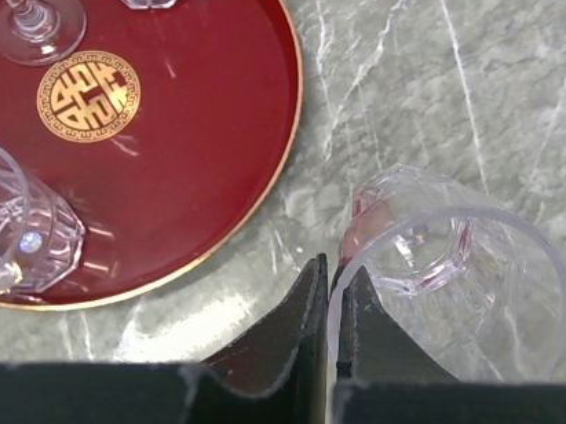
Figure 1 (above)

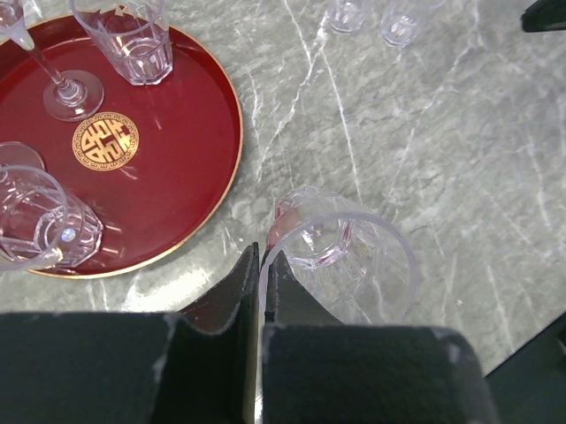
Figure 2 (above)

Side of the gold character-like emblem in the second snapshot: left.
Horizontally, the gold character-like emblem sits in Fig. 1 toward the left.
